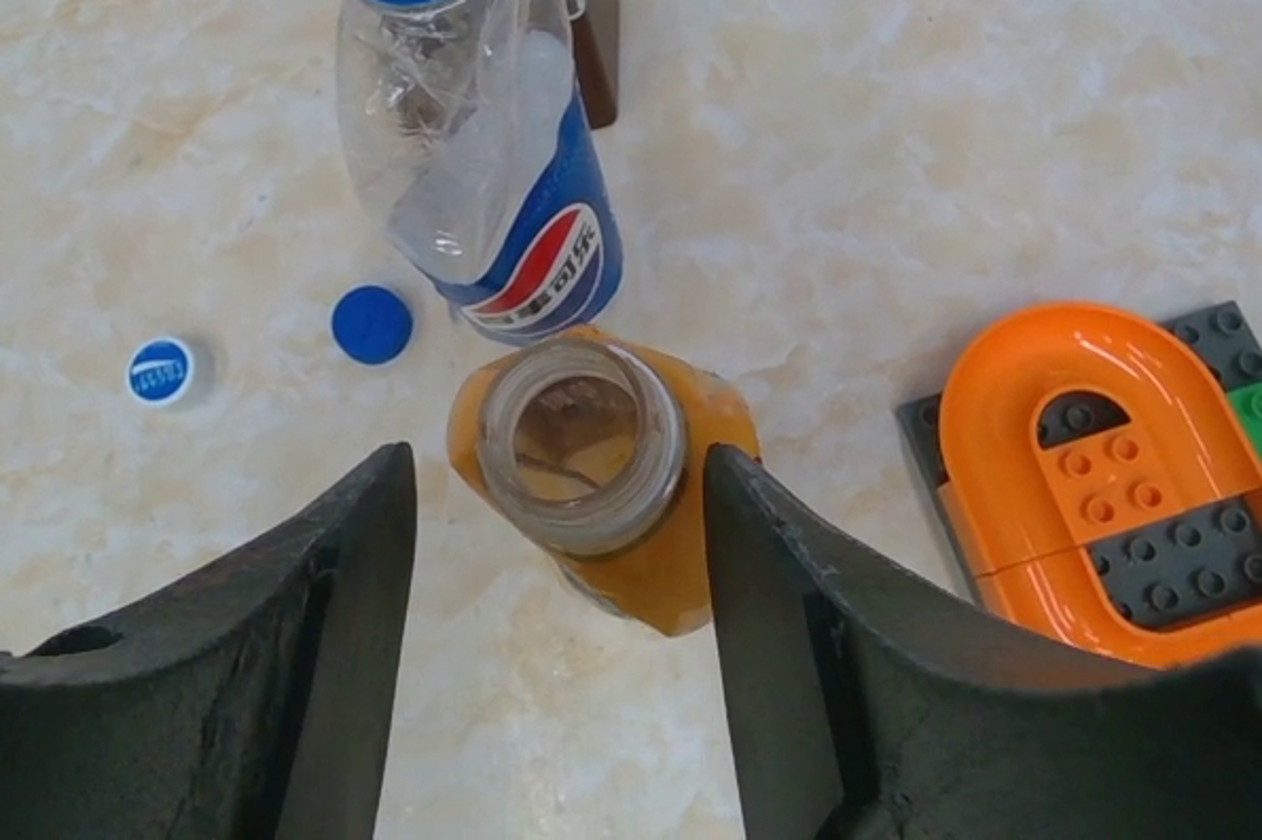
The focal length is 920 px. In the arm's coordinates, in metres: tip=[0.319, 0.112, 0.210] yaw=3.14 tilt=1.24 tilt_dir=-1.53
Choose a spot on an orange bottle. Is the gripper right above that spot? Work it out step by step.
Orange bottle: at (581, 445)
Going straight down, the gripper lands at: (566, 473)
Gap right in the picture ≈ 0.002 m
Gap up in the picture ≈ 0.005 m
Picture right, in the arm's axes = (cos(yaw), sin(yaw)) = (cos(3.14), sin(3.14)) = (-1.000, 0.002)
Picture up, in the arm's axes = (-sin(yaw), cos(yaw)) = (-0.002, -1.000)
Move = gap right · picture right + gap up · picture up = 0.002 · (-1.000, 0.002) + 0.005 · (-0.002, -1.000) = (-0.002, -0.005) m
Target = tip + move = (0.319, 0.112) + (-0.002, -0.005) = (0.317, 0.107) m
Length of the move = √((-0.002)² + (-0.005)²) = 0.005 m
Lined up (within 0.02 m)? 0.005 < 0.02, so yes
